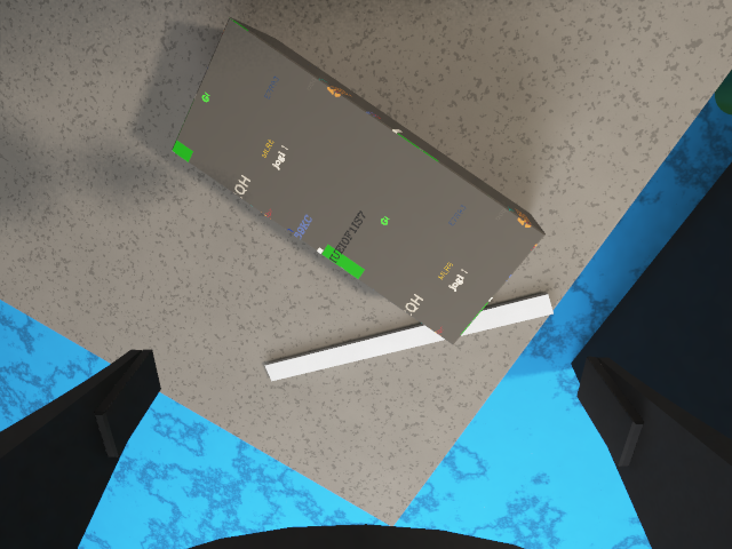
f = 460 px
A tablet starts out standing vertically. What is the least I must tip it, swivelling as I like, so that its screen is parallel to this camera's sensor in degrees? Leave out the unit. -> 69
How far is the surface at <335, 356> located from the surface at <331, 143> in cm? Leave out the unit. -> 17.8
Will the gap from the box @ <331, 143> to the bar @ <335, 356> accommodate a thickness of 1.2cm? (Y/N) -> N
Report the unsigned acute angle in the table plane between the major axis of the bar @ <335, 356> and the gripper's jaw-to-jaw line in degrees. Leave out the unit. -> 21
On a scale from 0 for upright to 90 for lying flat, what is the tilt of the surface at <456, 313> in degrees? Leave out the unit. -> 90
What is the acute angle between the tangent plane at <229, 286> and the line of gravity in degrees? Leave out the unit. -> 90
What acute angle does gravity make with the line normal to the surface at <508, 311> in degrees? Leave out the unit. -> 1
